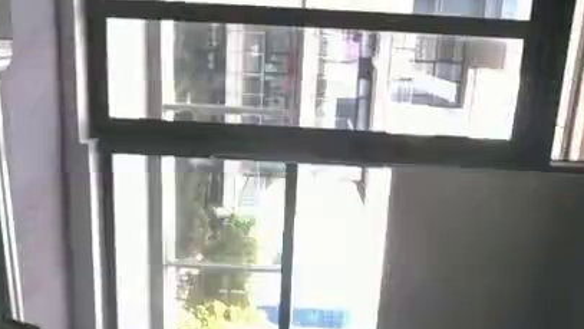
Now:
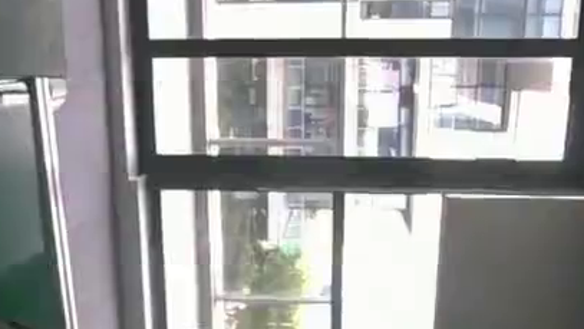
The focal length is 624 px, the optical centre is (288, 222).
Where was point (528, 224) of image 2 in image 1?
[476, 200]
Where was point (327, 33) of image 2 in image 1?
[287, 1]
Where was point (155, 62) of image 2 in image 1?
[110, 22]
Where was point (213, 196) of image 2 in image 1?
[167, 161]
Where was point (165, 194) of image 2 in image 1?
[118, 158]
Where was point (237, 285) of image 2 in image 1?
[190, 251]
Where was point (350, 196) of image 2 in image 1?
[305, 166]
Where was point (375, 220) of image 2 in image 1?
[329, 190]
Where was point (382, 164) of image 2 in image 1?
[338, 136]
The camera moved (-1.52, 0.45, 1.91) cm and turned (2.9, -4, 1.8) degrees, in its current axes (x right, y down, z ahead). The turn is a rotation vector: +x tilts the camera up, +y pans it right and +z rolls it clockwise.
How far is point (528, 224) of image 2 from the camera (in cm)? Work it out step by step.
Match in image 1: (476, 200)
Lens distortion: small
Without the rotation = (476, 200) rotated by (-2.9, 4, -1.8) degrees = (524, 225)
Disparity in x = 524 - 528 = -4 px, too small to triangulate
Estimated depth ≈ 254.2 cm
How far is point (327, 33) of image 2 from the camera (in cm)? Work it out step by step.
Match in image 1: (287, 1)
Lens distortion: small
Without the rotation = (287, 1) rotated by (-2.9, 4, -1.8) degrees = (324, 35)
Disparity in x = 324 - 327 = -3 px, too small to triangulate
Estimated depth ≈ 248.5 cm
